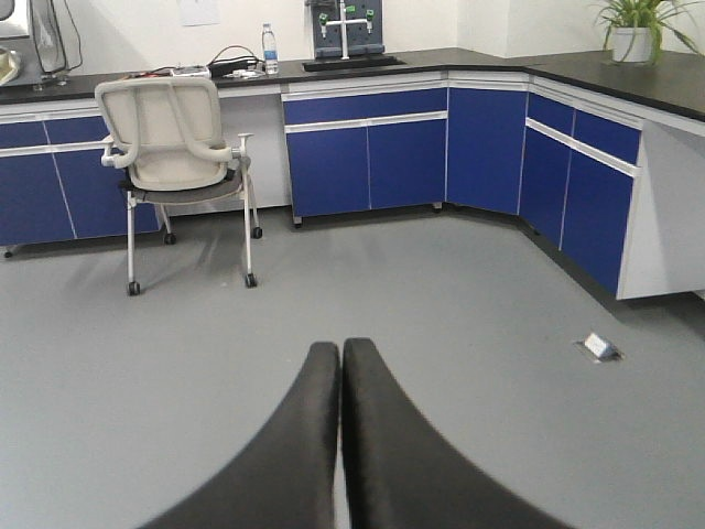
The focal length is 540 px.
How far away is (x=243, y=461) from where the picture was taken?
77 mm

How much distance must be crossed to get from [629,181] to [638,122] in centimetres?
18.0

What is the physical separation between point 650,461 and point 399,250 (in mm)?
1314

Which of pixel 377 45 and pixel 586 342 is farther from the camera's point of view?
pixel 377 45

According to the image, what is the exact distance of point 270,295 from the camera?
2.122 metres

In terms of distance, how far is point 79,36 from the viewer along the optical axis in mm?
2831

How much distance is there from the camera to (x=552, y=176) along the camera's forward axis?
214.9 centimetres

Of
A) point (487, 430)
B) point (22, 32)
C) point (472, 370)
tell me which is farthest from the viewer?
point (22, 32)

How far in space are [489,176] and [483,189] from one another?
71mm

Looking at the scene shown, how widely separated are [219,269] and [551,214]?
1.401m

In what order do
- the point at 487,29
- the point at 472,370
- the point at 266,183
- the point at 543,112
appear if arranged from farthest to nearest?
the point at 266,183 → the point at 487,29 → the point at 543,112 → the point at 472,370

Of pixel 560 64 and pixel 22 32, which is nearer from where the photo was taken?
pixel 560 64

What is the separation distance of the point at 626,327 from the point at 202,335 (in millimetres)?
1418

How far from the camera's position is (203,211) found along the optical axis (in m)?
2.948

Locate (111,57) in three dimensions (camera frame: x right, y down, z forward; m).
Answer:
(-1.201, -0.953, 2.891)

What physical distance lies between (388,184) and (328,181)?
0.295 meters

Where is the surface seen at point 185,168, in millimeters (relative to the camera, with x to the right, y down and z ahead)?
(-575, -264, 2035)

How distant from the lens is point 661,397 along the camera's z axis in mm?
1486

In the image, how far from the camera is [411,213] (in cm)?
282.2

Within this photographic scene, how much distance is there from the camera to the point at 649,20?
2.054 meters

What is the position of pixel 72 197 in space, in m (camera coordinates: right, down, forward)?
(-1.211, -0.185, 2.481)

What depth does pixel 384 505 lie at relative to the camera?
0.066 m
